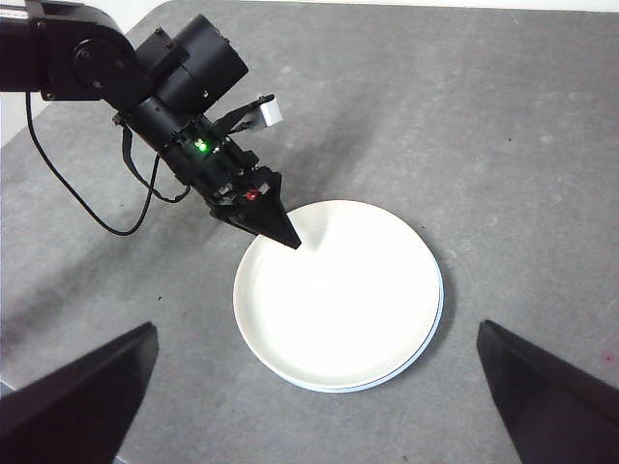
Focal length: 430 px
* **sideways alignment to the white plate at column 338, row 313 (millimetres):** right by 21
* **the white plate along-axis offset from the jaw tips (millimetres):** 273
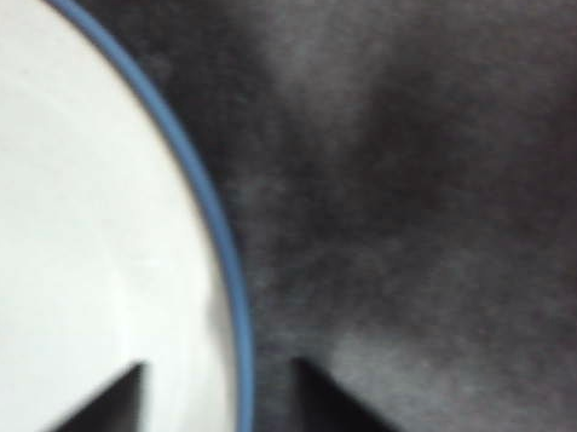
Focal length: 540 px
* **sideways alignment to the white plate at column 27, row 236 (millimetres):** left by 54
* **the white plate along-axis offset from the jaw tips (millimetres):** 40
